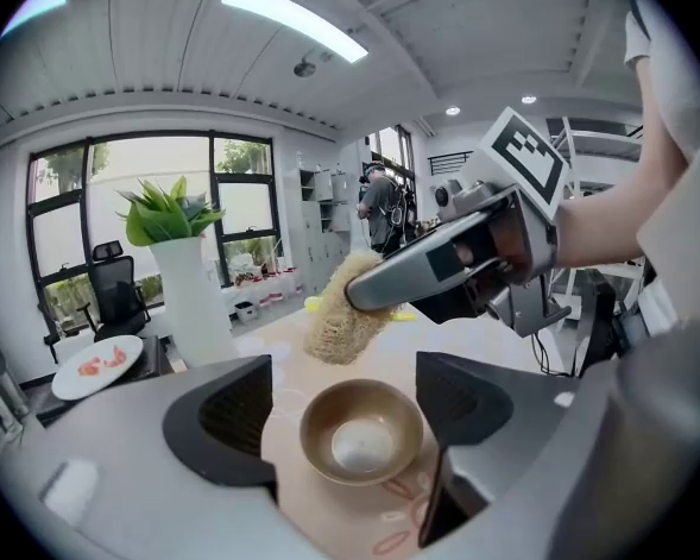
<question>Is pixel (289,282) set back farther from the camera than pixel (386,202)? True or false?</question>
<answer>True</answer>
<question>Compare the depth of pixel (329,115) and pixel (433,169). Which is farther?</question>
<answer>Pixel (433,169)</answer>
<question>How far away from the viewer does pixel (403,259) sit?</question>
<answer>0.4 feet</answer>
